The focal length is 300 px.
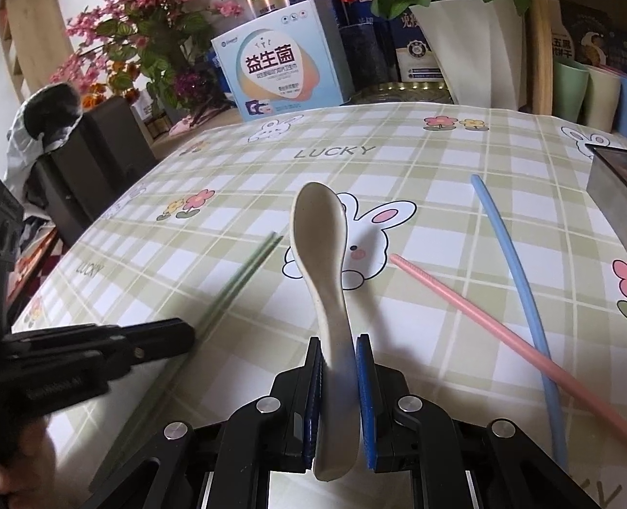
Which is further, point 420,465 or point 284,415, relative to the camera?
point 284,415

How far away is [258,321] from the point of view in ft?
0.56

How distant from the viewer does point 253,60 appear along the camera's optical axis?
0.53 metres

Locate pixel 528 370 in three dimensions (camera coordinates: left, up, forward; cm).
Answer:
(-9.5, -5.0, 10.1)

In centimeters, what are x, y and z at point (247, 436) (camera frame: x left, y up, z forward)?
(1.7, -4.4, 6.3)

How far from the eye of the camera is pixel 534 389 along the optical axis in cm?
9.3

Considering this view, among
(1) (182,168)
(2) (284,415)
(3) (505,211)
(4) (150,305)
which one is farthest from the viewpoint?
(1) (182,168)

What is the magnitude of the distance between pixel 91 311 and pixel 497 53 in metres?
0.57

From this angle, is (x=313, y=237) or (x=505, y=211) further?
(x=505, y=211)

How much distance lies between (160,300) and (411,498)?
214 millimetres

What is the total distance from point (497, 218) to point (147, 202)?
44.0 centimetres

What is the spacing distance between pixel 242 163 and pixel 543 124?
38.8cm

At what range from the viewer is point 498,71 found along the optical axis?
0.968ft

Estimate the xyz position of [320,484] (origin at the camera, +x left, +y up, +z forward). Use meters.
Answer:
(-0.001, -0.093, 0.096)

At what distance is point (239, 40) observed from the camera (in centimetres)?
50.6

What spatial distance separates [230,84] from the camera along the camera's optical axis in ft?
1.98

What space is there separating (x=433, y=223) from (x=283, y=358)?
0.13m

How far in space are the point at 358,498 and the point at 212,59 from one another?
1.07 m

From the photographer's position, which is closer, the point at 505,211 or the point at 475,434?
the point at 475,434

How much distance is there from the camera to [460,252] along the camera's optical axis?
0.16 m

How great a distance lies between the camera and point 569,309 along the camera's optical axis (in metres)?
0.11

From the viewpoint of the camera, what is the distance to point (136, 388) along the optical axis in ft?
0.52

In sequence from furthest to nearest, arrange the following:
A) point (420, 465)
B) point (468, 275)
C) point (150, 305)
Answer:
point (150, 305)
point (468, 275)
point (420, 465)
